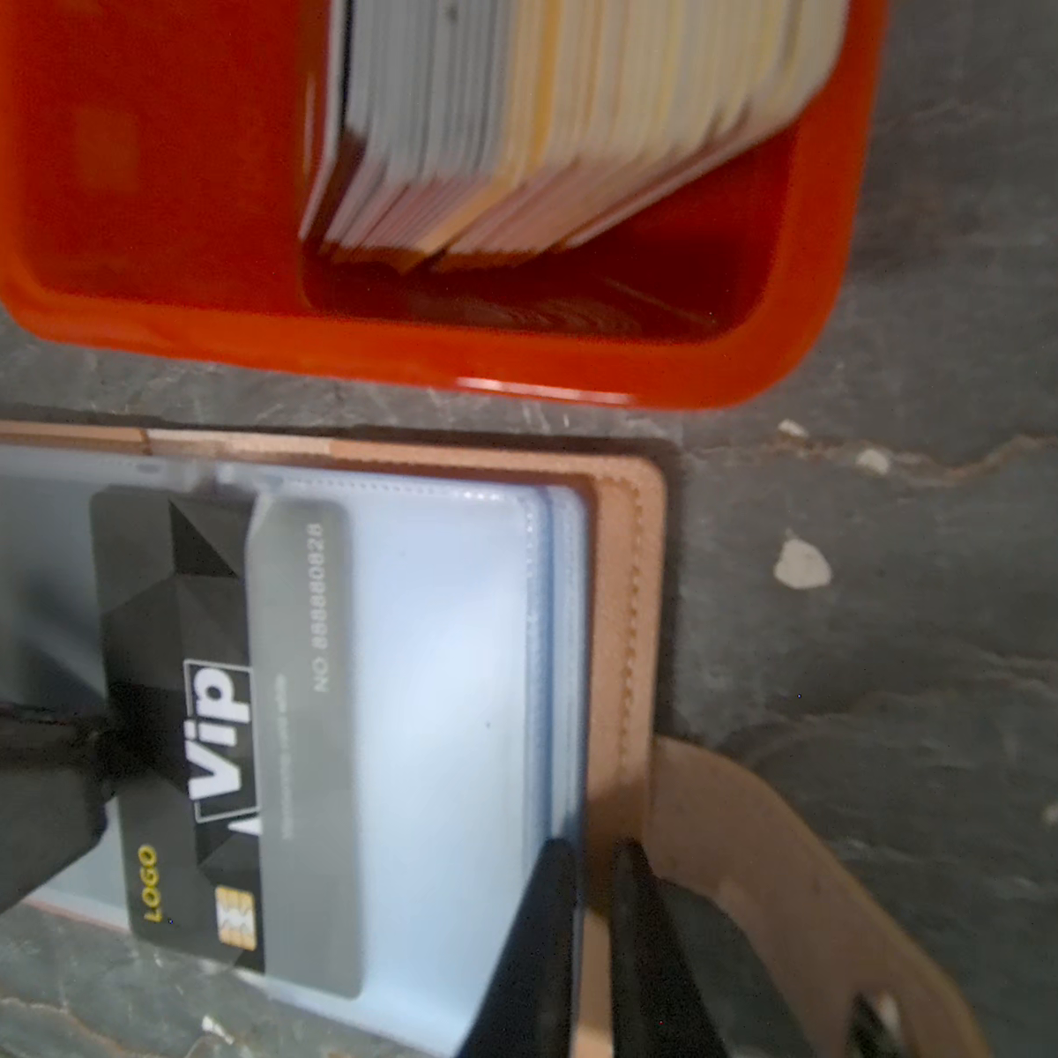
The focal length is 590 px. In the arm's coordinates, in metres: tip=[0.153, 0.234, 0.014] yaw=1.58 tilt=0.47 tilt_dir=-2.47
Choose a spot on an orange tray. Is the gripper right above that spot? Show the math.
Orange tray: at (142, 108)
Spot straight below the gripper: (594, 861)
Gap right in the image ≈ -0.052 m
Gap up in the image ≈ 0.103 m
Image right, in the arm's axes = (cos(yaw), sin(yaw)) = (cos(1.58), sin(1.58)) = (-0.009, 1.000)
Image up, in the arm's axes = (-sin(yaw), cos(yaw)) = (-1.000, -0.009)
Move = gap right · image right + gap up · image up = -0.052 · (-0.009, 1.000) + 0.103 · (-1.000, -0.009) = (-0.103, -0.053) m
Target = tip + move = (0.153, 0.234) + (-0.103, -0.053) = (0.050, 0.181) m
Length of the move = √((-0.103)² + (-0.053)²) = 0.116 m
Lined up (within 0.02 m)? 0.116 ≥ 0.02, so no
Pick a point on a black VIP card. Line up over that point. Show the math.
Black VIP card: at (166, 541)
Spot straight below the gripper: (594, 861)
Gap right in the image ≈ -0.077 m
Gap up in the image ≈ 0.048 m
Image right, in the arm's axes = (cos(yaw), sin(yaw)) = (cos(1.58), sin(1.58)) = (-0.009, 1.000)
Image up, in the arm's axes = (-sin(yaw), cos(yaw)) = (-1.000, -0.009)
Move = gap right · image right + gap up · image up = -0.077 · (-0.009, 1.000) + 0.048 · (-1.000, -0.009) = (-0.047, -0.077) m
Target = tip + move = (0.153, 0.234) + (-0.047, -0.077) = (0.106, 0.157) m
Length of the move = √((-0.047)² + (-0.077)²) = 0.090 m
Lined up before moving (within 0.02 m)? 0.090 ≥ 0.02, so no
